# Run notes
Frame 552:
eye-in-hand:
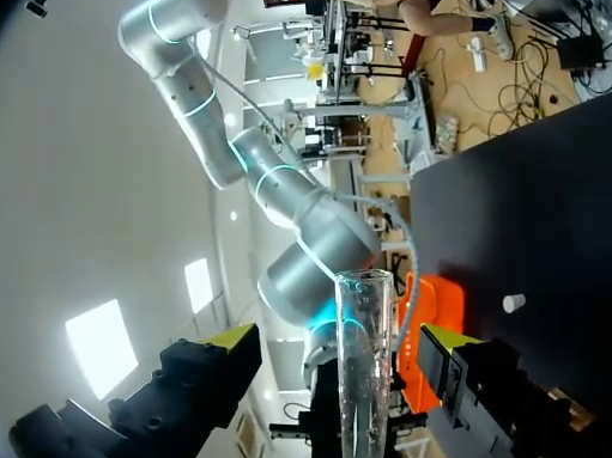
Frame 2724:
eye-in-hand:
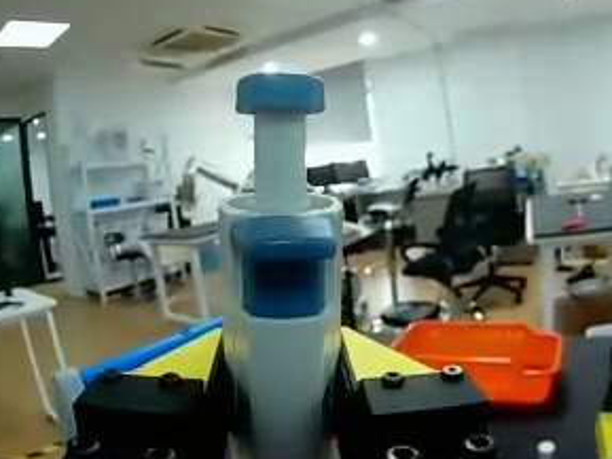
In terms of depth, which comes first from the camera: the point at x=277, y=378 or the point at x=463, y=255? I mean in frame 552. point at x=463, y=255
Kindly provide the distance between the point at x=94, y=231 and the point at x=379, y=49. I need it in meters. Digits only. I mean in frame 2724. 4.07
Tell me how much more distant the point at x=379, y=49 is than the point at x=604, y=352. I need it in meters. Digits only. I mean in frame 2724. 4.65
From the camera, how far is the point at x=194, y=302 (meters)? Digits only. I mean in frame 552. 2.82
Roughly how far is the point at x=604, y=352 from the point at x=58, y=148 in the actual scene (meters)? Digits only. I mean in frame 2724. 5.24
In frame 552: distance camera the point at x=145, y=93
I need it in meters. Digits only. 1.93
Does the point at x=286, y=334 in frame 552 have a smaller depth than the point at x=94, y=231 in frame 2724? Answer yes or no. No.
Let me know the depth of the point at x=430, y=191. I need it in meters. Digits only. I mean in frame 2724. 4.34
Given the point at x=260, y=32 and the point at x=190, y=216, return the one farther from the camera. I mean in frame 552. point at x=260, y=32
